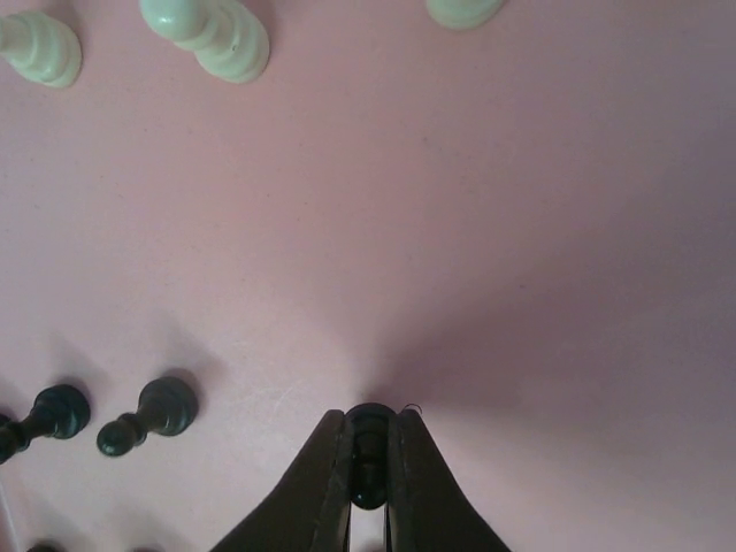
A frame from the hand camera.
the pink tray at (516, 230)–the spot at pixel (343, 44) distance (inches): 2
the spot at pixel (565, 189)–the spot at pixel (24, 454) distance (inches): 7
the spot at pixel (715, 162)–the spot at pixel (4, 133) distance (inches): 7
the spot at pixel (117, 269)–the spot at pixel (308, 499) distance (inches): 3
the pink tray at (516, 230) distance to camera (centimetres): 9
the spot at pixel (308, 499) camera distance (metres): 0.06
